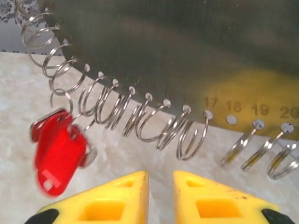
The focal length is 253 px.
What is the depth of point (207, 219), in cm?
6.1
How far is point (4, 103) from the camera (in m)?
0.383
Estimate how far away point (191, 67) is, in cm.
9.8
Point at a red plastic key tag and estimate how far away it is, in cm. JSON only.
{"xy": [58, 149], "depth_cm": 13.6}
